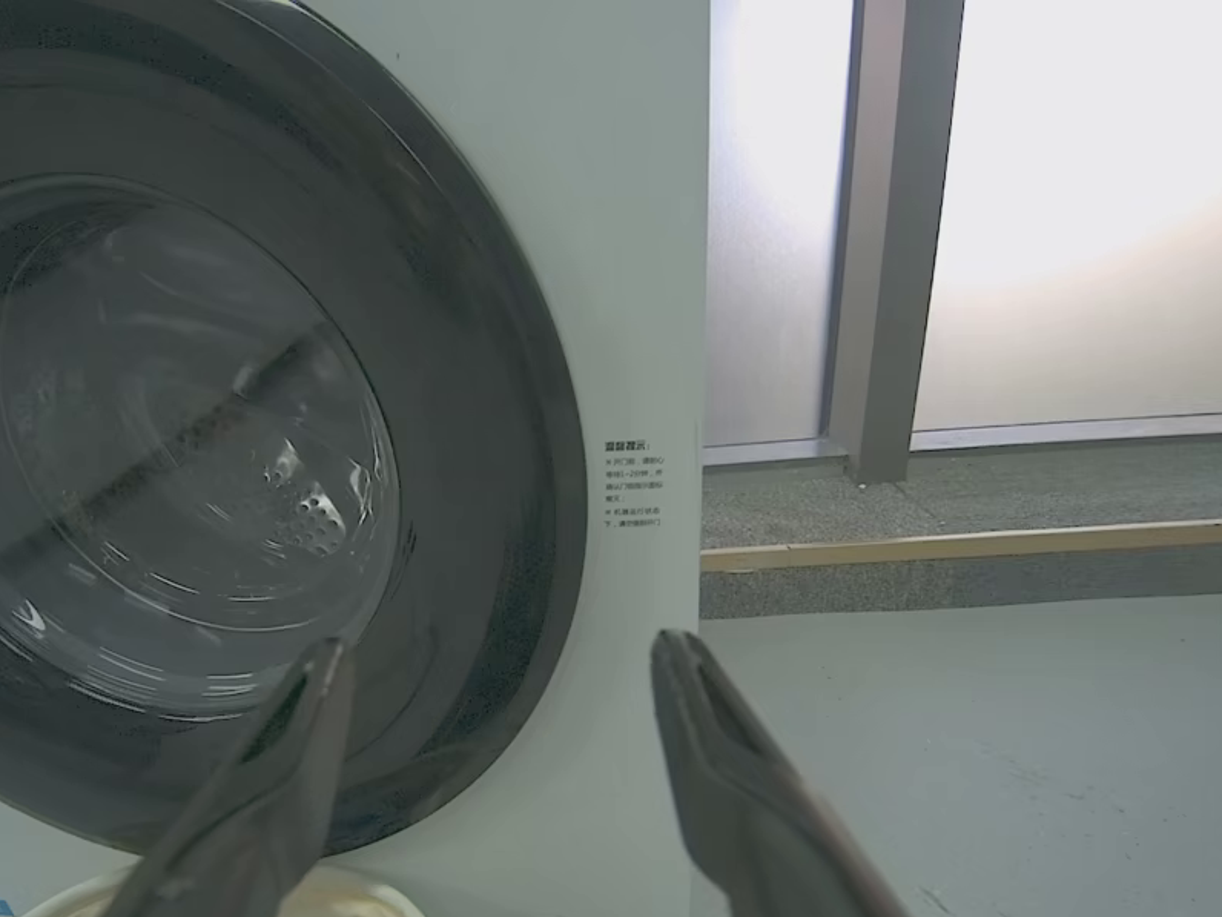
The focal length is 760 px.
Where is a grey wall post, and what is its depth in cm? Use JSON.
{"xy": [897, 109], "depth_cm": 109.1}
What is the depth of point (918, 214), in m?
1.15
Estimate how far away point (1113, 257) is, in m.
1.21
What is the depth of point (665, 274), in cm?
35.1
